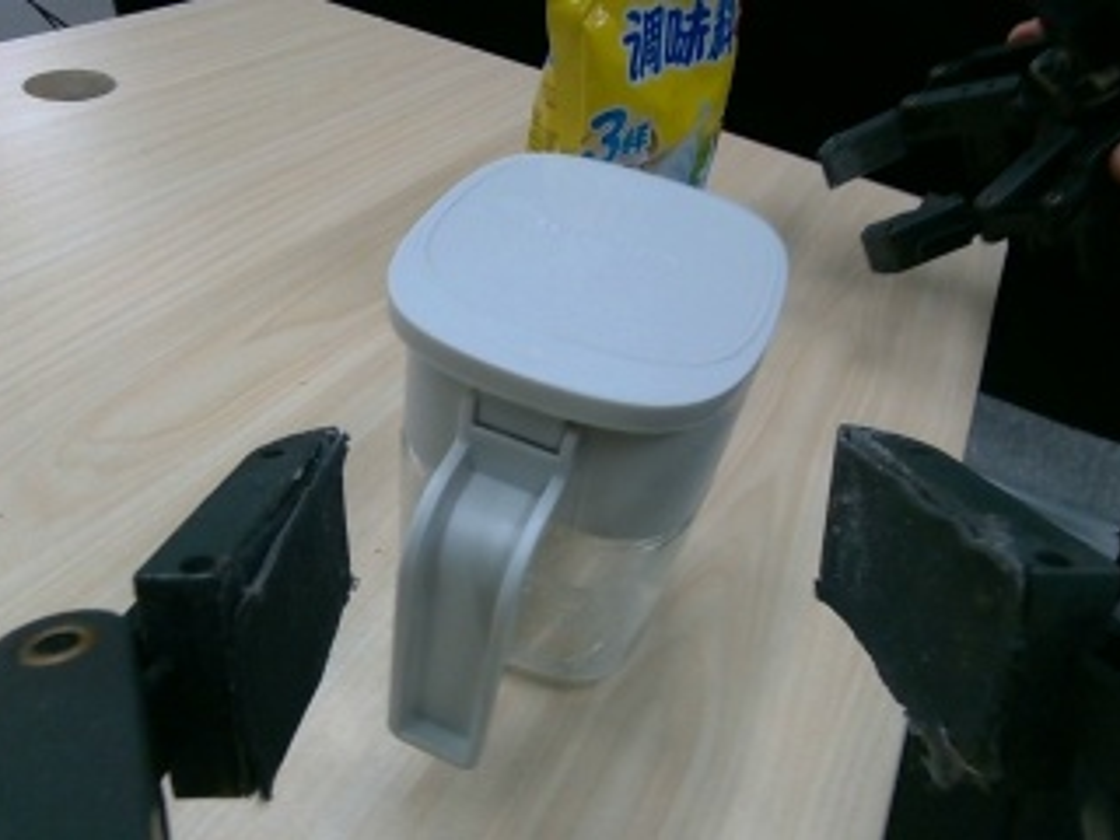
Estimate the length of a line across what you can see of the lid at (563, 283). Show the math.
Actual size ~ 7.0 cm
Edge pixels: (406, 237), (765, 342)
Size in pixels = sqrt((765 - 406)**2 + (342 - 237)**2) = 374 px
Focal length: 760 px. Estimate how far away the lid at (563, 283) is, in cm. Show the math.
Distance = focal length * actual size / size in pixels = 760 * 7.0 / 374 = 14.2 cm
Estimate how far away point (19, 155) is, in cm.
37.4
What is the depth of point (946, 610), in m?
0.08
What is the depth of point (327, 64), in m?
0.52
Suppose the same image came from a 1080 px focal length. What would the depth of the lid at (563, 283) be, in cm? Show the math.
Distance = focal length * actual size / size in pixels = 1080 * 7.0 / 374 = 20.2 cm
